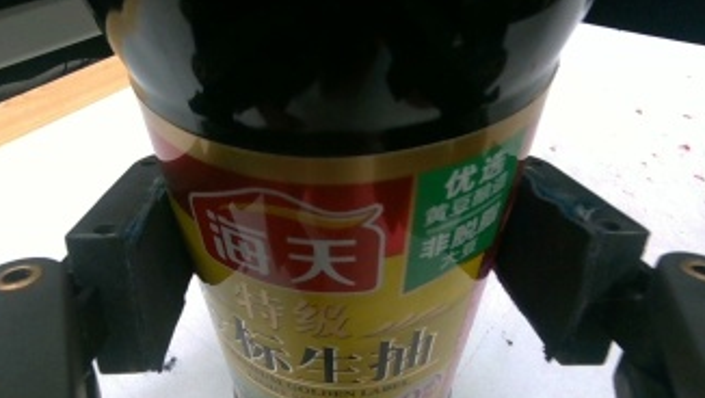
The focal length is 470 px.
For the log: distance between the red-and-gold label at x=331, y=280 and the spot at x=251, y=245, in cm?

approx. 1.5 centimetres

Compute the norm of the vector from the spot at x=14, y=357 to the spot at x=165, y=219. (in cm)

approx. 3.4 centimetres

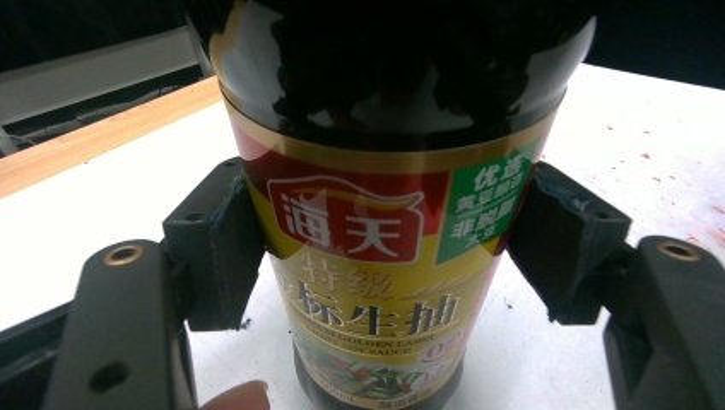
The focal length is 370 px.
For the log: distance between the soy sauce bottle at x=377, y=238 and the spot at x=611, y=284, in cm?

approx. 5.0 centimetres

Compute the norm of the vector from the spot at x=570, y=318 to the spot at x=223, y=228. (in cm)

approx. 8.0 centimetres

